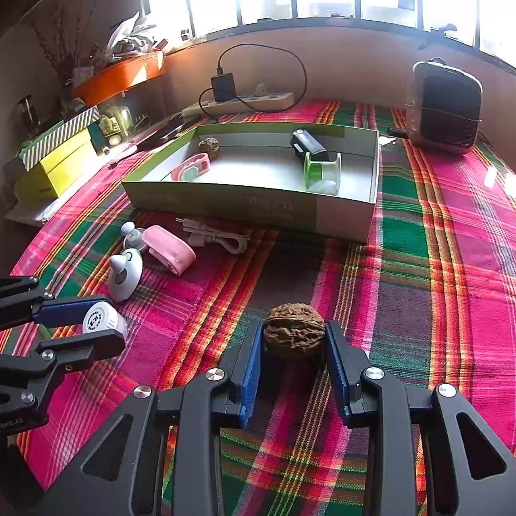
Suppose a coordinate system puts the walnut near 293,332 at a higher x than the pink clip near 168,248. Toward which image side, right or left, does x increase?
Right

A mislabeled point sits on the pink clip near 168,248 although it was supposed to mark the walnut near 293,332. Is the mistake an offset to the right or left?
Left

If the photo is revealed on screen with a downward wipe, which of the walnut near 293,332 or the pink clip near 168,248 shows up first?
The pink clip

